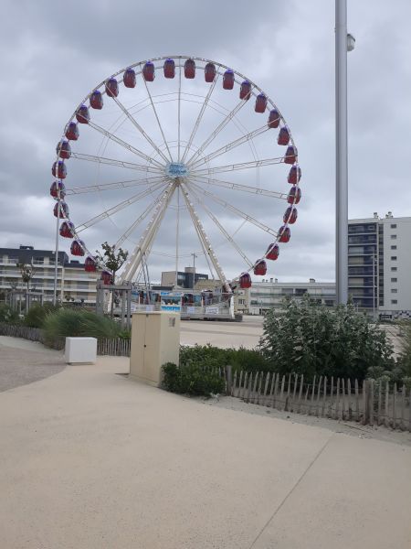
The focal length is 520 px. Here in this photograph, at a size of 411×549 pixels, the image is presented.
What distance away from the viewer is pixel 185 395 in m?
8.53

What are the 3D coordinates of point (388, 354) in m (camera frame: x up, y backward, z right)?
(-1.37, -8.91, 3.13)

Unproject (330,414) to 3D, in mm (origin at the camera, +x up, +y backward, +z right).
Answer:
(-1909, -7152, 1709)

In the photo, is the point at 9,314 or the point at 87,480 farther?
the point at 9,314

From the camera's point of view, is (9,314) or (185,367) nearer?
(185,367)

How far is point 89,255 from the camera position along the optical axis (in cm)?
3344

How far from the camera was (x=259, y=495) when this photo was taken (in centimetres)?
413

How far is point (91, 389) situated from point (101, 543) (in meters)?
5.63

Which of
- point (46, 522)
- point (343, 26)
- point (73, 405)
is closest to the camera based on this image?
point (46, 522)

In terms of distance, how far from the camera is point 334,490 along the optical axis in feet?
14.1

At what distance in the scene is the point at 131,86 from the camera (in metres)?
31.3

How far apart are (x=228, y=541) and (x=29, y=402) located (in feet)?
16.4

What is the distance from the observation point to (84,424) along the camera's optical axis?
6250mm

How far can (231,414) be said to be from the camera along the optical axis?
281 inches

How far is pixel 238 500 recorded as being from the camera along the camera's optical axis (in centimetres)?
401

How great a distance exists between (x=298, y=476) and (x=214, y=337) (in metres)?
20.5

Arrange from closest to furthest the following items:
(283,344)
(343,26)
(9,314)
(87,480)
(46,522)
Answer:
(46,522) → (87,480) → (283,344) → (343,26) → (9,314)

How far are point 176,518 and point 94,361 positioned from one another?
370 inches

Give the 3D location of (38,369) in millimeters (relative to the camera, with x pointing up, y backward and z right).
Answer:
(-2066, -11406, -3644)

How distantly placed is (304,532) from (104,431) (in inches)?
119

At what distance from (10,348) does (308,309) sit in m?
11.0

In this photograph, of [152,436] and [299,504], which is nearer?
[299,504]

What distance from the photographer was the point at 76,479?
14.3 feet
